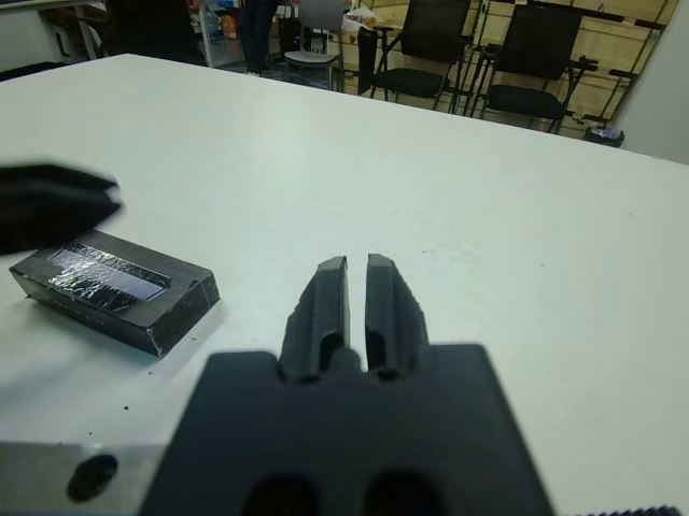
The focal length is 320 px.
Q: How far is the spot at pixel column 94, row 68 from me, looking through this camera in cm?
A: 65.0 centimetres.
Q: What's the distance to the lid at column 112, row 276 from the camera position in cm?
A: 20.3 centimetres.
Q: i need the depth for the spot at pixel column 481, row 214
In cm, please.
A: 33.6 centimetres.
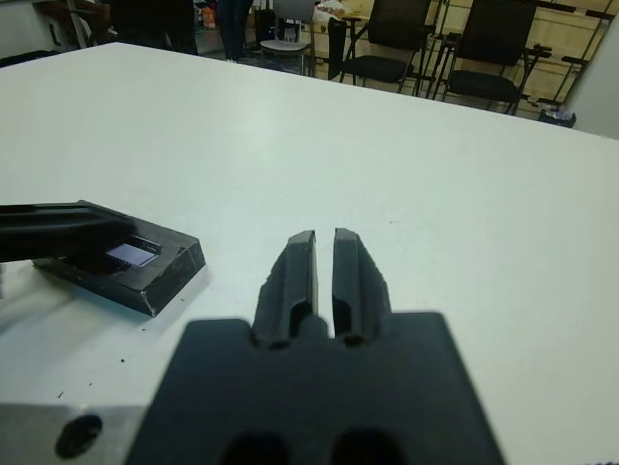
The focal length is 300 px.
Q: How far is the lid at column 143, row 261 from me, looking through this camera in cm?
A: 20.2 centimetres.
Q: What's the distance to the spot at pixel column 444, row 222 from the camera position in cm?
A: 28.8 centimetres.
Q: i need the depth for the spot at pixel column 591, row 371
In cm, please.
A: 17.5 centimetres.
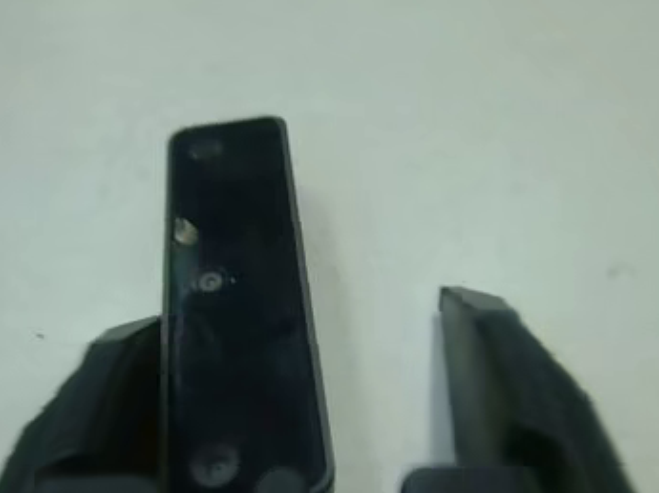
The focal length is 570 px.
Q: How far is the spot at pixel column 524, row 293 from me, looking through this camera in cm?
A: 12.8 centimetres.
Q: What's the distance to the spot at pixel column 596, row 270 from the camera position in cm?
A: 13.1 centimetres.
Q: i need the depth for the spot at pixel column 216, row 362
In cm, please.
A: 9.4 centimetres.
